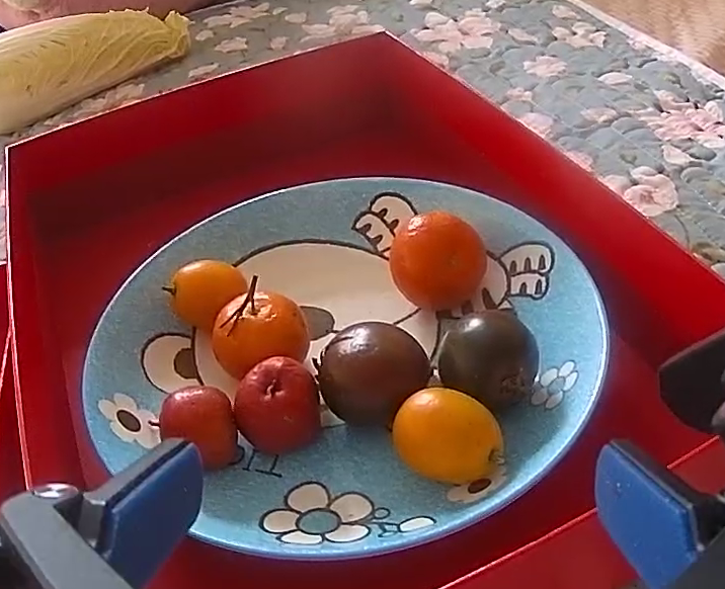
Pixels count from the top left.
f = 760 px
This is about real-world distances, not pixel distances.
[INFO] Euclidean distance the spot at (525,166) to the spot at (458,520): 18.2 cm
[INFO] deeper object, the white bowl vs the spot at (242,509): No white bowl in view
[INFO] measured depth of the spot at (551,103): 46.9 cm
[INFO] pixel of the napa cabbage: (74,65)
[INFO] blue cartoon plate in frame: Yes
